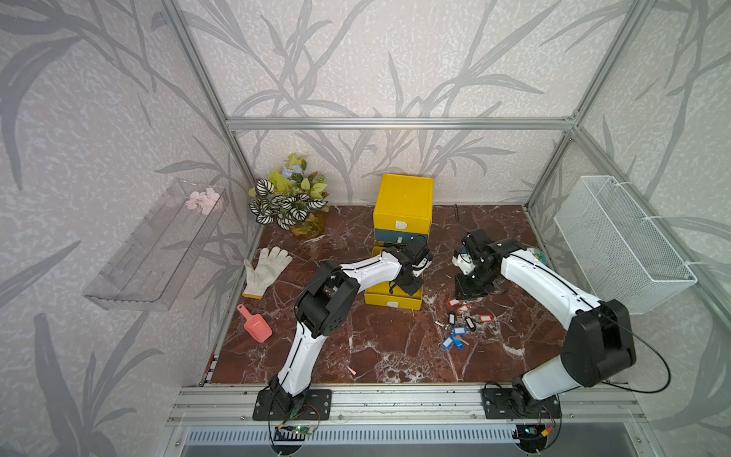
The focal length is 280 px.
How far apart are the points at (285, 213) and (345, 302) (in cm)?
47.5
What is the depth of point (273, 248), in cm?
107.6
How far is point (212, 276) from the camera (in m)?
0.924
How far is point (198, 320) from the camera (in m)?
0.855
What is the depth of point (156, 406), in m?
0.701
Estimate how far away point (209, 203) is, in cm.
77.4
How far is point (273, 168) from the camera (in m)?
1.115
